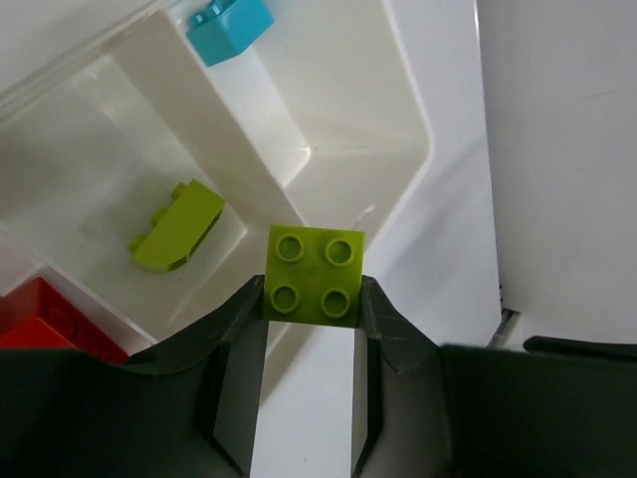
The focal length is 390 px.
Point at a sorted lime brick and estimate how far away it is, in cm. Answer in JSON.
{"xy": [176, 227], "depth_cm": 18.3}
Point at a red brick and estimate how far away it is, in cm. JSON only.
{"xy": [40, 319], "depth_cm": 14.5}
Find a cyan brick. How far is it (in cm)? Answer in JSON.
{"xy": [229, 22], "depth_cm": 18.7}
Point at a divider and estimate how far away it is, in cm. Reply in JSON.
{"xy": [215, 139], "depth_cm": 18.5}
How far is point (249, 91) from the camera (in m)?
0.241
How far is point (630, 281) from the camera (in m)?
0.556
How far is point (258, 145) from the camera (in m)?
0.249
